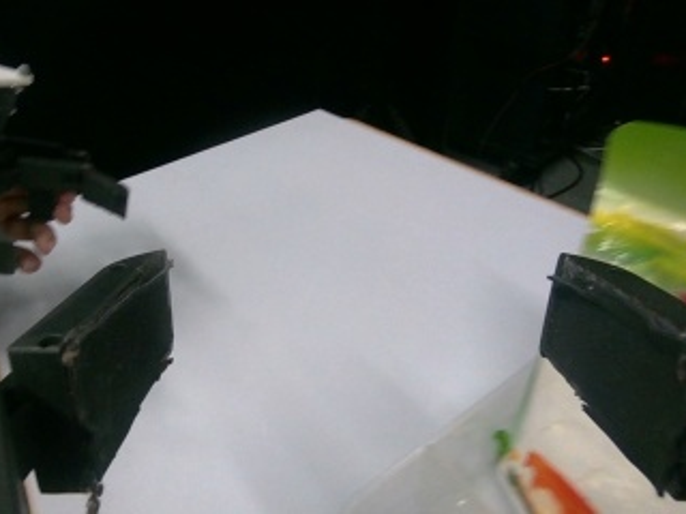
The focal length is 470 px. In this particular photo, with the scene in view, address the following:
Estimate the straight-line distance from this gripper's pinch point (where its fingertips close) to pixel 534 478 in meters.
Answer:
0.169

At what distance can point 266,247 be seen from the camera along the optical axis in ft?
1.502

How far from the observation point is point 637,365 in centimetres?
7.5

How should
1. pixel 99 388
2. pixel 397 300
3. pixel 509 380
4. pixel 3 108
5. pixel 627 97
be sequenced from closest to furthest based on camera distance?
pixel 99 388 → pixel 509 380 → pixel 3 108 → pixel 397 300 → pixel 627 97

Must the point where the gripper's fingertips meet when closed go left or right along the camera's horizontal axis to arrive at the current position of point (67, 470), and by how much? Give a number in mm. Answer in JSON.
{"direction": "left", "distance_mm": 41}

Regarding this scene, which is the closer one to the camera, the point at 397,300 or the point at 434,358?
the point at 434,358

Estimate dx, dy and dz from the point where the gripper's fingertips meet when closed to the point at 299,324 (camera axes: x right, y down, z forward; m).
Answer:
(-0.037, 0.048, 0.261)

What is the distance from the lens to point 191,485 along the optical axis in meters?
0.272

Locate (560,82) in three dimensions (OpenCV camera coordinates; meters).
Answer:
(0.762, -0.615, 1.688)

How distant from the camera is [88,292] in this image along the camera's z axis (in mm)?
73

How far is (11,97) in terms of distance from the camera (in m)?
0.299

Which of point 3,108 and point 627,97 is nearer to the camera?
point 3,108

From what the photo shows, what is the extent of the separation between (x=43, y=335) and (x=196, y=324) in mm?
330

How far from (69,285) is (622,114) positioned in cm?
207.4

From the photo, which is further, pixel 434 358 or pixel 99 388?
pixel 434 358

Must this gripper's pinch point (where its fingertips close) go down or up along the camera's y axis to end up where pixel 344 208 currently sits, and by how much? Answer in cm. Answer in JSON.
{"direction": "up", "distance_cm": 5.9}

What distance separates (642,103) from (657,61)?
0.658 feet

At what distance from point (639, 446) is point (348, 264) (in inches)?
14.17

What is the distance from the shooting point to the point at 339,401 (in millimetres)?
315

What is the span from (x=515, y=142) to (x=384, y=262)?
145.1 cm

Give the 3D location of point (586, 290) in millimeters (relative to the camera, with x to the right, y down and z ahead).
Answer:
(43, 6, 85)

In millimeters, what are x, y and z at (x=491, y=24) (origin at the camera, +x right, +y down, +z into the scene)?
(467, -734, 1498)

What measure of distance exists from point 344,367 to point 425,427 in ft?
0.233

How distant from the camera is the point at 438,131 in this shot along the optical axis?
173.4 cm

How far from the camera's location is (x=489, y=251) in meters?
0.436

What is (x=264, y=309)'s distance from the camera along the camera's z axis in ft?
1.275

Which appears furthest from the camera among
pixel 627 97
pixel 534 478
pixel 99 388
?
pixel 627 97
